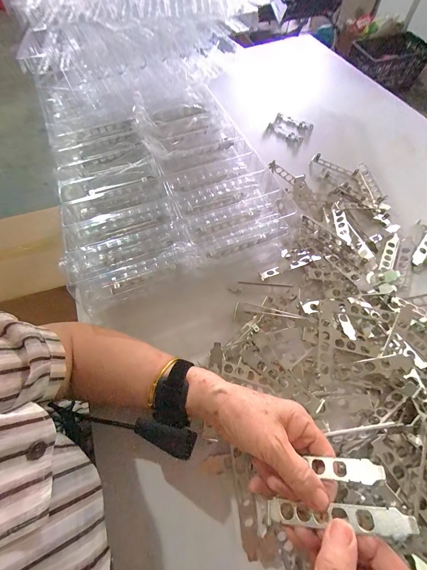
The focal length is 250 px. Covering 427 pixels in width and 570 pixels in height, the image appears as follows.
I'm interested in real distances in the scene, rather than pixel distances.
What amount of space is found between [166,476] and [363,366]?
0.975 feet

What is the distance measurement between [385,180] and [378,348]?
1.335ft

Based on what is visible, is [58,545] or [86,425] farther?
[86,425]

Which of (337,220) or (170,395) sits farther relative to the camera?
(337,220)

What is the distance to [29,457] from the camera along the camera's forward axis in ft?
0.637

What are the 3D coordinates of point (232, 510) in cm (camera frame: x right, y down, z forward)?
(2.3, 26.8, 29.2)

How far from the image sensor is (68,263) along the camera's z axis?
36.9 cm

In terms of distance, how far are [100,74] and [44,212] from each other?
1.533 ft

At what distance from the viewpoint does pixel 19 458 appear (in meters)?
0.189

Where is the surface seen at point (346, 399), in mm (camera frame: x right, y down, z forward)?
(182, 157, 338)

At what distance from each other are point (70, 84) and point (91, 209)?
505 mm

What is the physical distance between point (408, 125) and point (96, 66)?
2.827 feet

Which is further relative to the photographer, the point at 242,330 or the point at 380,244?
the point at 380,244

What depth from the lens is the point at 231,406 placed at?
0.255 metres

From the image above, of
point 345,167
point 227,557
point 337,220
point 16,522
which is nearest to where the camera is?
point 16,522

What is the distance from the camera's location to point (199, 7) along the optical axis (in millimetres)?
562

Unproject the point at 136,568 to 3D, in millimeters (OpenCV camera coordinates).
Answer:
(-86, 316, 275)

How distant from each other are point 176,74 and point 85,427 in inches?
33.12

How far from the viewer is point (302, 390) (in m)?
0.319

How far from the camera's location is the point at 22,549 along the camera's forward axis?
0.549 ft

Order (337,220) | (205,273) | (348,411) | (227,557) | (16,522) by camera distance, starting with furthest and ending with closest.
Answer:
(337,220), (205,273), (348,411), (227,557), (16,522)

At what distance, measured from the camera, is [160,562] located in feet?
0.907

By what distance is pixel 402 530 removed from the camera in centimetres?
18.4
